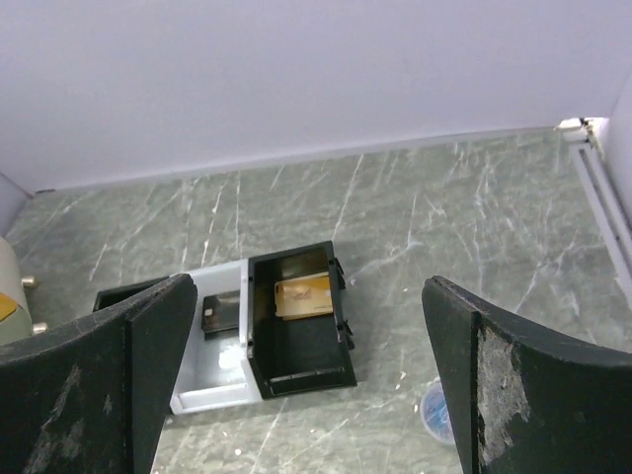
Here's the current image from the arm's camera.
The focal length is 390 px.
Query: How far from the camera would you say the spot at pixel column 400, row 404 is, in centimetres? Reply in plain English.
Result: 46.5 cm.
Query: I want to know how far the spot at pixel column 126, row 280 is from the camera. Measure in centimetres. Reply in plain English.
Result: Its depth is about 67.7 cm.
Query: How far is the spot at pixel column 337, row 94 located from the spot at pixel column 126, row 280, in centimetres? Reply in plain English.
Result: Best guess: 48.1 cm.
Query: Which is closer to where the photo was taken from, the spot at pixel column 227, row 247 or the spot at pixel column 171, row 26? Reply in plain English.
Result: That's the spot at pixel column 171, row 26.
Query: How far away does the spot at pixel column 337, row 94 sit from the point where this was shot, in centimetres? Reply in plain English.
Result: It's about 62.1 cm away.
